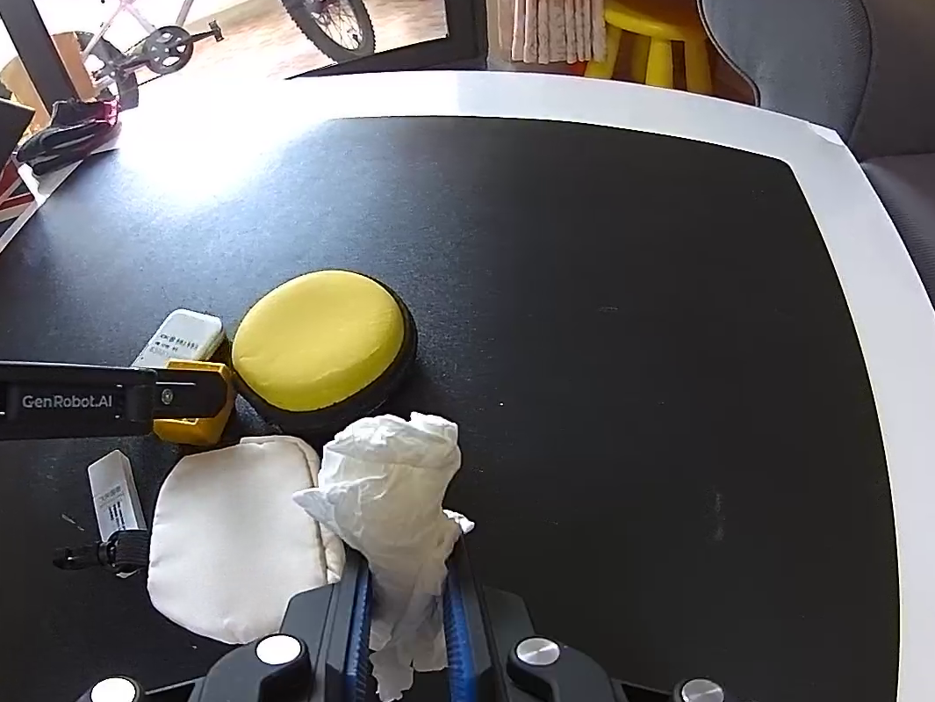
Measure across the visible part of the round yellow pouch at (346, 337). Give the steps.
Actual size ≈ 7.5 cm
Edge pixels: (240, 391), (407, 308)
Size in pixels = √((407 - 240)² + (391 - 308)²) = 186 px
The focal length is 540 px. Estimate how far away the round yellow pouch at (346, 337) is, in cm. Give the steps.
Distance = focal length · actual size / size in pixels = 540 · 7.5 / 186 = 21.8 cm
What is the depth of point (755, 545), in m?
0.165
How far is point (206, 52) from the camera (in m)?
1.297
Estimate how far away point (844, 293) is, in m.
0.216
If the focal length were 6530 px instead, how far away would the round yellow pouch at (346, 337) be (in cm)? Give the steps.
Distance = focal length · actual size / size in pixels = 6530 · 7.5 / 186 = 263.3 cm
